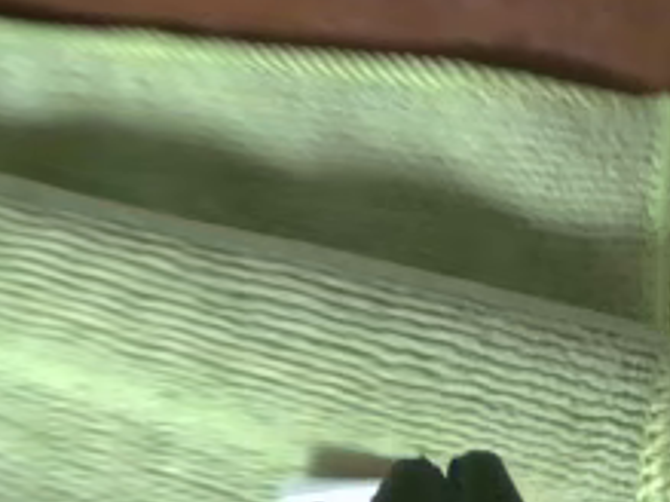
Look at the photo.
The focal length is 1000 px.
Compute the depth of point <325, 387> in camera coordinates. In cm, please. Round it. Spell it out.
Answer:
sixteen centimetres
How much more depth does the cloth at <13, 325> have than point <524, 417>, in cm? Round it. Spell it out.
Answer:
four centimetres
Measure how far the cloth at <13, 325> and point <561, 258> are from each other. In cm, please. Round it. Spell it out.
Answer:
ten centimetres
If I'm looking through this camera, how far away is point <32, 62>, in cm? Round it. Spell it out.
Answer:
twenty centimetres
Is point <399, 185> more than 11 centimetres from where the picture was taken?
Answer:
yes
